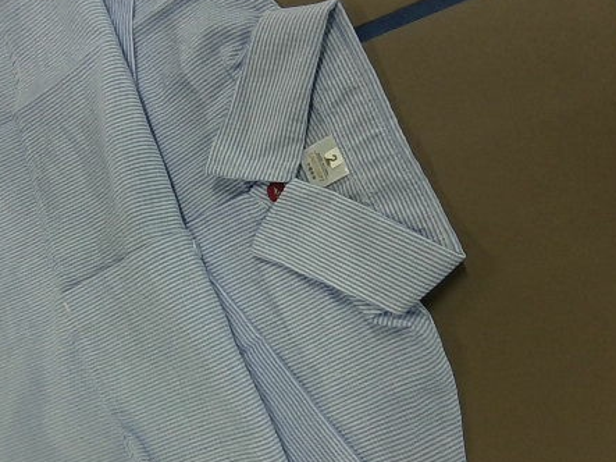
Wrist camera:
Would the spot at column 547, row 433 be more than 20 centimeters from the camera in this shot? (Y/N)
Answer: Y.
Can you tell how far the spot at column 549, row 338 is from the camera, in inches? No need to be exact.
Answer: 13 inches.
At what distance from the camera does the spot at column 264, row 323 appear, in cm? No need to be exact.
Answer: 38 centimeters.
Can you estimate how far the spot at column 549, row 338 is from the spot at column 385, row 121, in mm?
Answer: 143 millimeters.
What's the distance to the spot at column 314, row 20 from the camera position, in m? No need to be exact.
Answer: 0.37 meters.
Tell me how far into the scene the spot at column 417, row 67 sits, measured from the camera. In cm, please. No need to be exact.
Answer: 36 centimeters.
